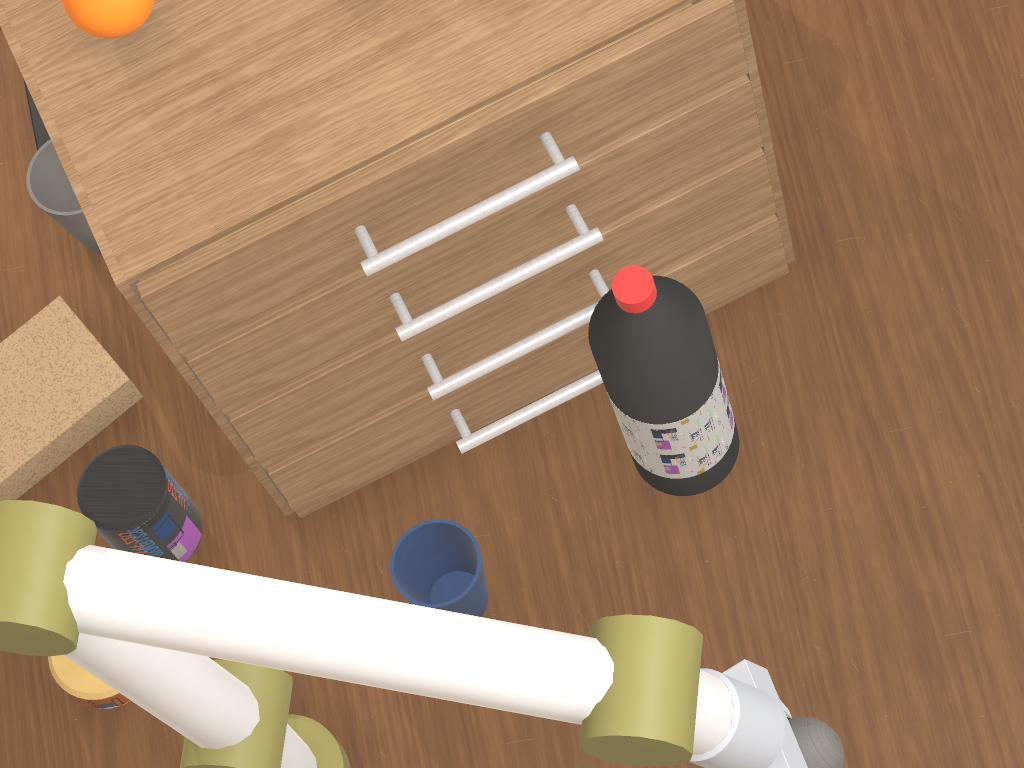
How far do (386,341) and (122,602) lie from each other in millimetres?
418

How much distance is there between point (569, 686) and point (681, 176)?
47.3 centimetres

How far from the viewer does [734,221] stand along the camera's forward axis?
2134 millimetres

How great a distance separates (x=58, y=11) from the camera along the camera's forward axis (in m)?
1.941

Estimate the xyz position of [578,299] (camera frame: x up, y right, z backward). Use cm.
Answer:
(6.6, 5.2, -213.1)

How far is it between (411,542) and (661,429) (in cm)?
22.5

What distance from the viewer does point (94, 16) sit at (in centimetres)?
187.9

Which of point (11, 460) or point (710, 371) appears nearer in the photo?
point (710, 371)

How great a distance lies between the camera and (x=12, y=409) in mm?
2297

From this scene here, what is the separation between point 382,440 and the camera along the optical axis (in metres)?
2.191

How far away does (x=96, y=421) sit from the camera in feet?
7.558

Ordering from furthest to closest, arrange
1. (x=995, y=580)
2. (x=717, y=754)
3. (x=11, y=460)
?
(x=11, y=460)
(x=995, y=580)
(x=717, y=754)

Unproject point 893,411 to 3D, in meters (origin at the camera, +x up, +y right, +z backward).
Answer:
(-0.022, 0.306, -2.200)

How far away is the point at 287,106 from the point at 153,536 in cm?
46.1

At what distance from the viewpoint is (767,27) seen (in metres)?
2.357

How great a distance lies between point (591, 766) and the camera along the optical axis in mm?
2131

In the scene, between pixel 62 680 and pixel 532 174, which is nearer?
pixel 532 174
